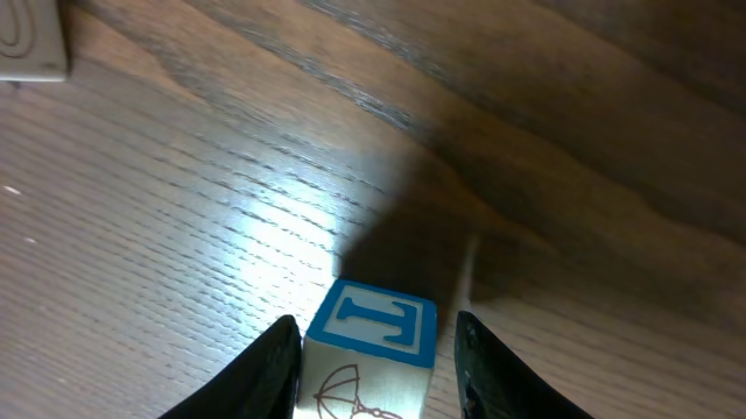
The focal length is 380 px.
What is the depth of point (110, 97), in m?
0.11
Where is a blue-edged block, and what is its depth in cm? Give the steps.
Position in the image: (368, 343)
Edge pixels: (304, 346), (434, 361)
Span in pixels = √((434 − 304)² + (361 − 346)²) = 131 px
Physical span ≈ 2.8 cm
Distance from the camera = focal length × physical span ÷ span in pixels = 380 × 2.8 ÷ 131 = 8.1 cm
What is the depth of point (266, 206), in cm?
11.0
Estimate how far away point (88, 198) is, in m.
0.12
